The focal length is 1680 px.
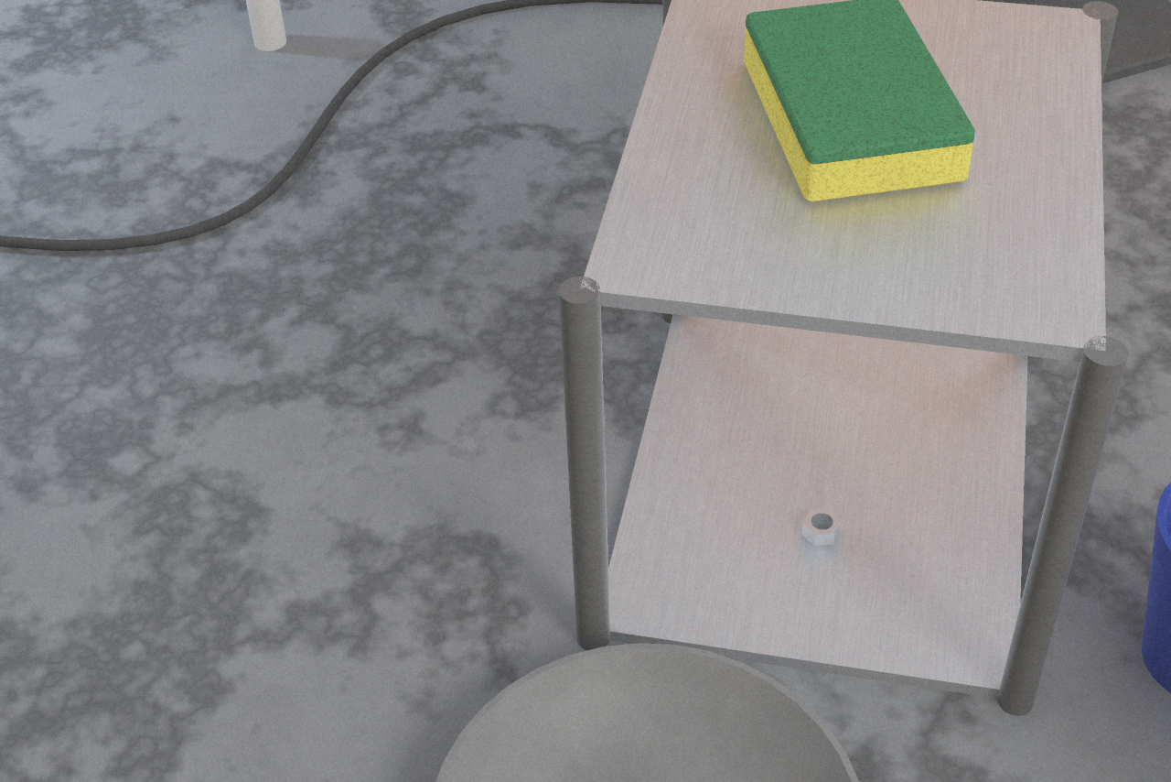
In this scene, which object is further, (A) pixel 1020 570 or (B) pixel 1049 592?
(A) pixel 1020 570

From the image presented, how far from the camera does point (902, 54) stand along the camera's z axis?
2.263ft

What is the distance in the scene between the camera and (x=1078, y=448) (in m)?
0.622

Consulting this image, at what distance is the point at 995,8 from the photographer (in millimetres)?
758

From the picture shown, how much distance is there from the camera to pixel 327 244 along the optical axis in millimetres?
988

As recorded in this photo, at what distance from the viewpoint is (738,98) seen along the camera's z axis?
71.4 centimetres

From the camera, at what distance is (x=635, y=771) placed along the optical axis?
2.367 ft

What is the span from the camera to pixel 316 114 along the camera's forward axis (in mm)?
1083

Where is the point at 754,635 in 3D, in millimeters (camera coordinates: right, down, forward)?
(77, 112, 768)

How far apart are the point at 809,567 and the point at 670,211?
217mm

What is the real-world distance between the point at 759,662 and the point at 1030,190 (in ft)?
0.809

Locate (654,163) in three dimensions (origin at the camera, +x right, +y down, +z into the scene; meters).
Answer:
(0.028, -0.093, 0.683)

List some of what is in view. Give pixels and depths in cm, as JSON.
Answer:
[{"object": "nut", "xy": [821, 519], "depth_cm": 81.2}]

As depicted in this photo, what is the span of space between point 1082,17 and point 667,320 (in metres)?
0.282

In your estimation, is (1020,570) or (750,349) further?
(750,349)

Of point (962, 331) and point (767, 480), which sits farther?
point (767, 480)

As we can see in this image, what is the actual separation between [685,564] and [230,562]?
221mm

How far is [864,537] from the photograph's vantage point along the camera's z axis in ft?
2.649
